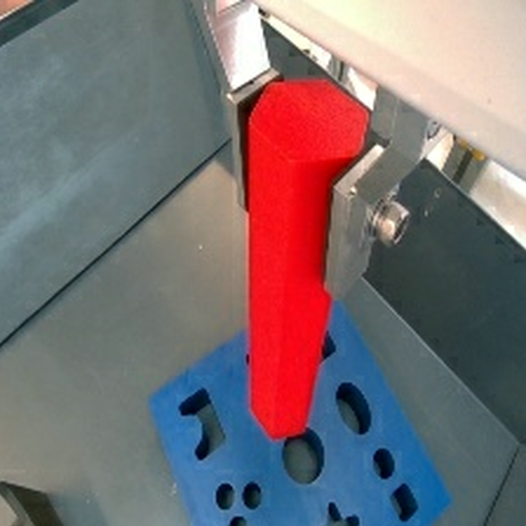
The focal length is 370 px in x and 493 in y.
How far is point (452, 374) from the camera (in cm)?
46.3
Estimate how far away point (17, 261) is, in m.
0.443
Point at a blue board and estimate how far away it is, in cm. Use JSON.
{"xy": [334, 506], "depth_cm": 36.2}
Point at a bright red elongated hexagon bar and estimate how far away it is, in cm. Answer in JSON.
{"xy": [301, 137], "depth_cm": 12.0}
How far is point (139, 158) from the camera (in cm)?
50.7
